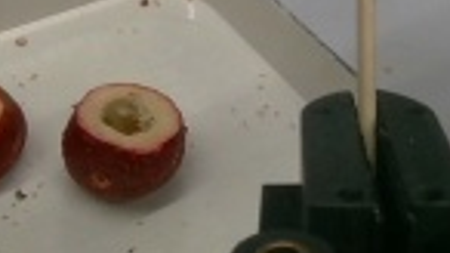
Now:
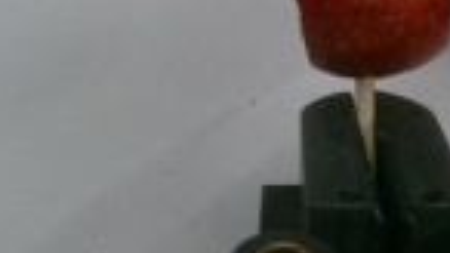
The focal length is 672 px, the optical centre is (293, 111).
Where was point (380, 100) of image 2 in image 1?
on the gripper
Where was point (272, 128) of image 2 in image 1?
out of view
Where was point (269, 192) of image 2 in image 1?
on the gripper
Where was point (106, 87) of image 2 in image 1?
out of view
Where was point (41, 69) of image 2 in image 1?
out of view
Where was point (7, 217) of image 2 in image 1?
out of view
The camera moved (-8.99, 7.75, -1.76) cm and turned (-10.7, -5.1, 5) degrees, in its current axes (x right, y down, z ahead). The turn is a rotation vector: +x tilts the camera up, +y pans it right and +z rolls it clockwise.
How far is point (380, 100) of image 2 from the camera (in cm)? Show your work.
In image 1: it moves with the camera, so can't triangulate
Depth ~ 9.7 cm
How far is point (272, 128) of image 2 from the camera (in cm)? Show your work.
In image 1: out of view, so can't triangulate
Depth ~ 14.2 cm
